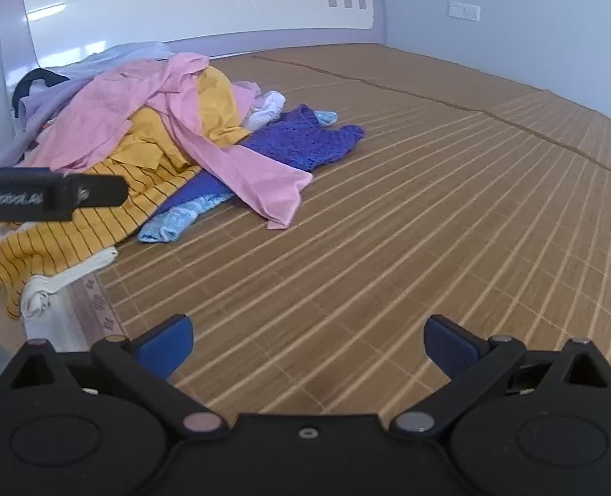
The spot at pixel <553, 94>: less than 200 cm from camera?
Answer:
yes
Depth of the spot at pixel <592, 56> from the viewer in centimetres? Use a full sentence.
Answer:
The distance from the camera to the spot at pixel <592, 56> comes out to 99.2 cm.
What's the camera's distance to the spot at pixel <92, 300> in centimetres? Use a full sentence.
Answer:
Seen from the camera, the spot at pixel <92, 300> lies at a depth of 28.7 cm.
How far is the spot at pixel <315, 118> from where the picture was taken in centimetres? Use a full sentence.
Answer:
The distance from the camera to the spot at pixel <315, 118> is 55.6 cm.
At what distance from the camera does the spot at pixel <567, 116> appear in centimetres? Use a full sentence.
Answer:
The distance from the camera to the spot at pixel <567, 116> is 82.3 cm.
